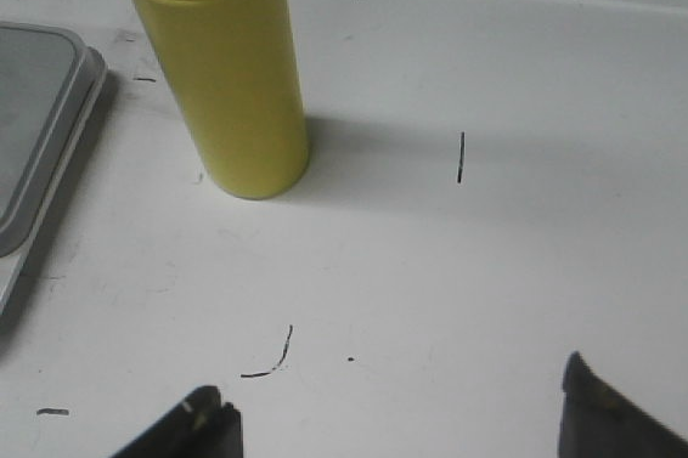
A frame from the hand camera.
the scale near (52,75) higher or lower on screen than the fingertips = higher
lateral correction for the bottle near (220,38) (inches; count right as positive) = -2.8
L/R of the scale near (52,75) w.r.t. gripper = left
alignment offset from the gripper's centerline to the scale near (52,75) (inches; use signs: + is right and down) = -7.6, -2.0
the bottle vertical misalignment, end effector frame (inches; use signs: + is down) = -2.8
